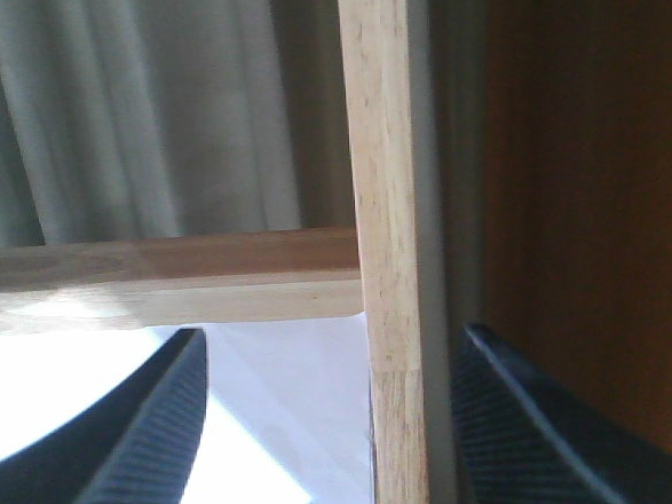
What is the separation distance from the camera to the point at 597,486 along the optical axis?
0.067 meters

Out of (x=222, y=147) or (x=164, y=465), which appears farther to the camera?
(x=222, y=147)

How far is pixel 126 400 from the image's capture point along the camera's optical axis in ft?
0.289

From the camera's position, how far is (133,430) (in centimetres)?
8.1

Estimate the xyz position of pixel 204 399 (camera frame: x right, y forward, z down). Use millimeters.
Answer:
(-27, 119, 30)

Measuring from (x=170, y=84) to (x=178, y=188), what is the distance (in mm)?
112

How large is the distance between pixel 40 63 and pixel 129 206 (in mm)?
174

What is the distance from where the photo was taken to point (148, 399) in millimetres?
88

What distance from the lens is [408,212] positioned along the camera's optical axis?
122 mm

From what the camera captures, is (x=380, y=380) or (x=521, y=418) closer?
(x=521, y=418)

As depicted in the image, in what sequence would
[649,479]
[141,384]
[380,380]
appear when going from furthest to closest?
[380,380] > [141,384] > [649,479]

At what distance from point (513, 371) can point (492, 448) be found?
0.015m

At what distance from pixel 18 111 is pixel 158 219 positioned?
17.8cm

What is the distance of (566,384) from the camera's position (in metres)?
0.571

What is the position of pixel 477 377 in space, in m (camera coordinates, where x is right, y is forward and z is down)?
(0.026, 0.107, 0.023)

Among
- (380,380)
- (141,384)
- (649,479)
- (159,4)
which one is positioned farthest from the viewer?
(159,4)

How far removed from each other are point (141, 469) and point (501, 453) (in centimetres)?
5.7

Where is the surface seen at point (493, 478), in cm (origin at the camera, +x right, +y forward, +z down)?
(2.7, 10.2, 3.9)

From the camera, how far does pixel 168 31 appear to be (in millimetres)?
535

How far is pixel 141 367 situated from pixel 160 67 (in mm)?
516

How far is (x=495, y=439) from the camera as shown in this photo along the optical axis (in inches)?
3.96

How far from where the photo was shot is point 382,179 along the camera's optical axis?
119mm

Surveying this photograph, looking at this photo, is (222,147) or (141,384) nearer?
(141,384)
